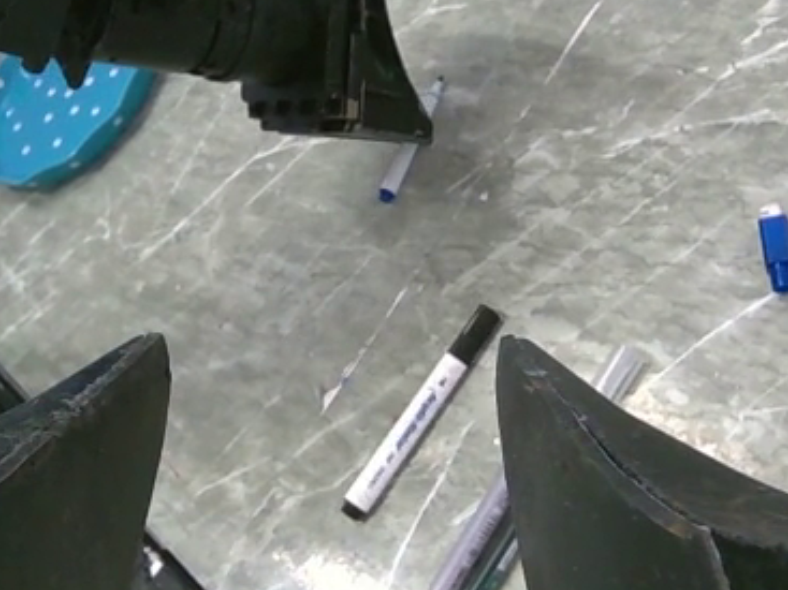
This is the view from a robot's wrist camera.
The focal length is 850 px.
What is the separation between the fingertips and the white pen at [391, 183]?

around 0.353 m

The black pen cap at [486, 320], relative to the gripper: left side or right side?

right

What side-to-side motion aligns the claw with the small blue pen cap at [778, 237]?

0.186 m to the right

How far does the hand need to go straight ahead to be even with the black pen cap at [486, 320]?

around 0.162 m

how far ahead along the gripper direction is the small blue pen cap at [778, 237]

around 0.158 m

